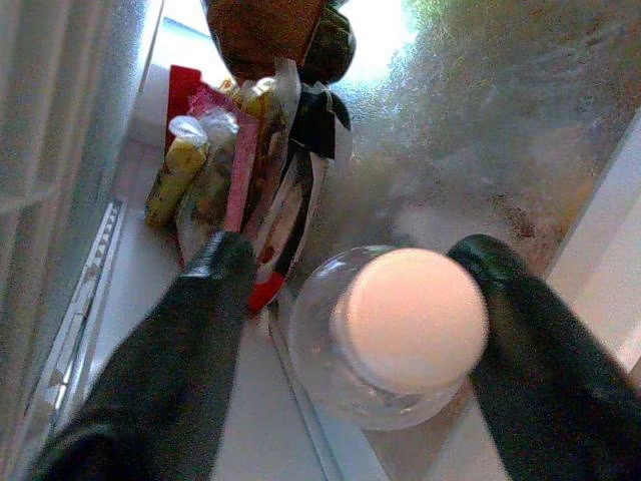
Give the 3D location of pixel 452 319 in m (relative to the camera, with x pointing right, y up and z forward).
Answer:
(0.025, -0.016, 0.078)

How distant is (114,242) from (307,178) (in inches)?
8.37

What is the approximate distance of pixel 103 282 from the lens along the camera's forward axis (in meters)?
0.33

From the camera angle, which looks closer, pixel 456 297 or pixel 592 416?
pixel 592 416

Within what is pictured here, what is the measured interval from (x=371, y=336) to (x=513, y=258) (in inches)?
1.45

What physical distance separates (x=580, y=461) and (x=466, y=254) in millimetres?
45

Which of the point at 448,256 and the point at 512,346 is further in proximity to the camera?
the point at 448,256

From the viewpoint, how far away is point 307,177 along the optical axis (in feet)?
1.16

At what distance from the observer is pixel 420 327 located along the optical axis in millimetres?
78

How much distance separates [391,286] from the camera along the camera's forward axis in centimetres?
7.9

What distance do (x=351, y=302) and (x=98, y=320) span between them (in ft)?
0.87

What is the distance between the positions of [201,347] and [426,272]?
0.145ft

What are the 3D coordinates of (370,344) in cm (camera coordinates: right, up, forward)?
(0.9, -2.0, 7.7)

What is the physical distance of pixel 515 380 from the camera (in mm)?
72

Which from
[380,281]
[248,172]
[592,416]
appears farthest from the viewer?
[248,172]

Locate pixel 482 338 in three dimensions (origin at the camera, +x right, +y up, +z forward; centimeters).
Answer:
(3.0, -2.0, 7.8)

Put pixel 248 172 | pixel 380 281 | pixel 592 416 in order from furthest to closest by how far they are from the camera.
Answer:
pixel 248 172
pixel 380 281
pixel 592 416

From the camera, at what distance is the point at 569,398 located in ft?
0.20

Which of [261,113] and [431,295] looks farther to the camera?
[261,113]

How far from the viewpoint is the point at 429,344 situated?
0.08 m

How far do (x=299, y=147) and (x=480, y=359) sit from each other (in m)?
0.29

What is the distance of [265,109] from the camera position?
1.176 ft

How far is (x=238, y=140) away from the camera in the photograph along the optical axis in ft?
1.18
